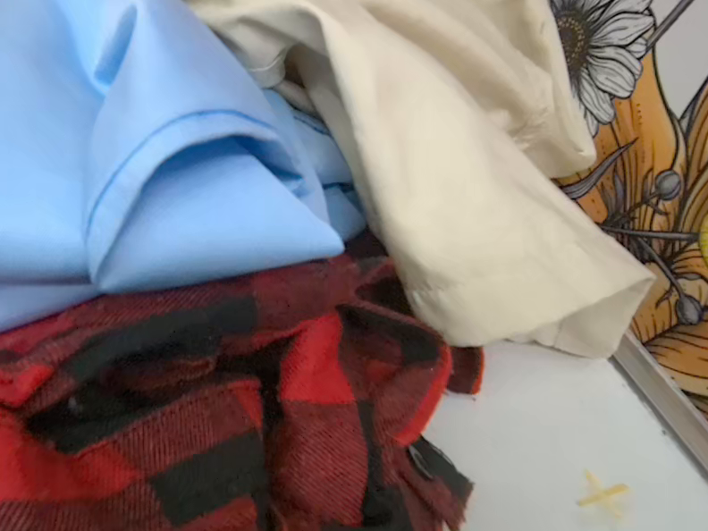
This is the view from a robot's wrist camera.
Q1. From the camera, how far is the spot at pixel (x=423, y=169)? Tell me briefly.
A1. Close to 0.190 m.

Q2. What's the length of the vector from the spot at pixel (x=98, y=181) to the spot at pixel (x=476, y=71)? Tell me briefly.
A2. Estimated: 0.202 m.

Q3. Estimate the camera's range to the spot at pixel (x=467, y=37). Tell me briefly.
A3. The depth is 0.269 m.

Q4. Depth to the spot at pixel (x=98, y=181), please. Tell me briefly.
A4. I'd estimate 0.110 m.

Q5. Looking at this photo, would you say the spot at pixel (x=653, y=245) is nearer to the camera than the spot at pixel (x=476, y=71)?
A5. nope

Q6. how far apart the spot at pixel (x=467, y=37) and the spot at pixel (x=423, y=169)
Tell me briefly.
A6. Estimated: 0.104 m.

Q7. how much deeper in the frame is the spot at pixel (x=489, y=32) than the spot at pixel (x=187, y=46)
Tell me briefly.
A7. 0.149 m farther.

Q8. Give the 3D distance separating the spot at pixel (x=653, y=245) and the spot at pixel (x=489, y=32). Tell me briefly.
A8. Approximately 0.174 m.

